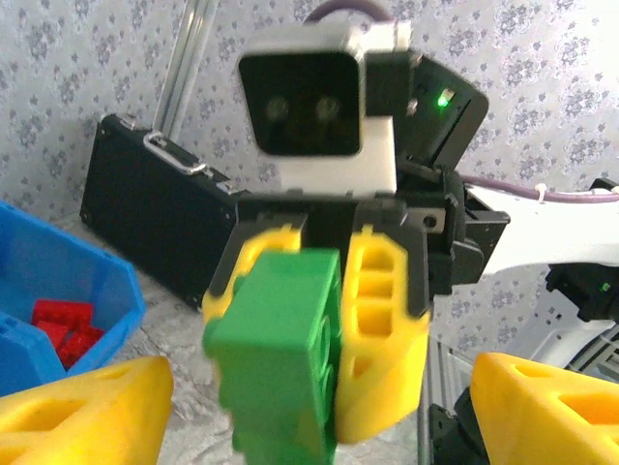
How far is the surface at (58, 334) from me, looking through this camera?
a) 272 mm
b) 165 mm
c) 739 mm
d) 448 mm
d) 448 mm

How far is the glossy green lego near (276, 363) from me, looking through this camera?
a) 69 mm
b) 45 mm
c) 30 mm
a) 69 mm

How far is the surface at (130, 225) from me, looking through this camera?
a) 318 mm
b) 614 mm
b) 614 mm

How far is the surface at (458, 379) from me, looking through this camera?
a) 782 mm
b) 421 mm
a) 782 mm

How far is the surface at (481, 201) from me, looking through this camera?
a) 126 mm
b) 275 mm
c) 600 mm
b) 275 mm

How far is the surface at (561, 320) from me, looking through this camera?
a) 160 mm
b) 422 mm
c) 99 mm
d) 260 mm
b) 422 mm

